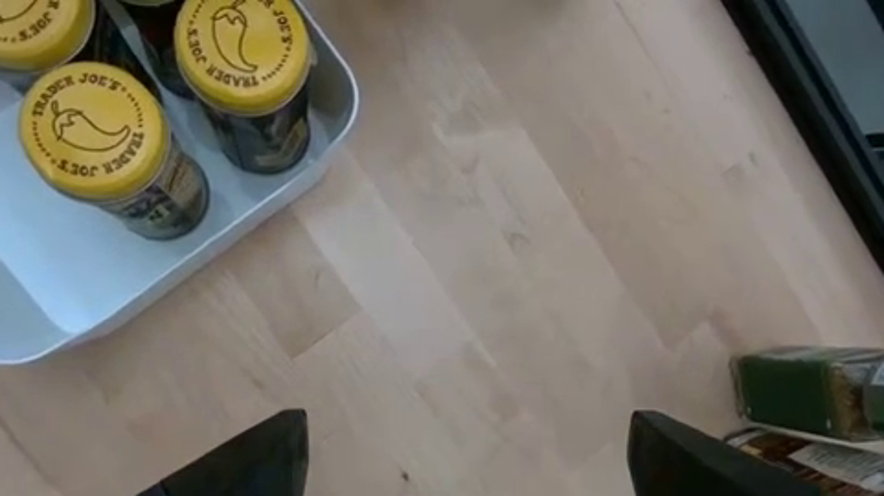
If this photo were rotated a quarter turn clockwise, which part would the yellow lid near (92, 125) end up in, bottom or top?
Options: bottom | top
top
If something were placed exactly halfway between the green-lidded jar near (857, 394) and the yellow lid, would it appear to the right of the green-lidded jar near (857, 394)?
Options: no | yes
no
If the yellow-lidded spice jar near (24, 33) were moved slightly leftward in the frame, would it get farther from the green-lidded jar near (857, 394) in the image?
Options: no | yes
yes
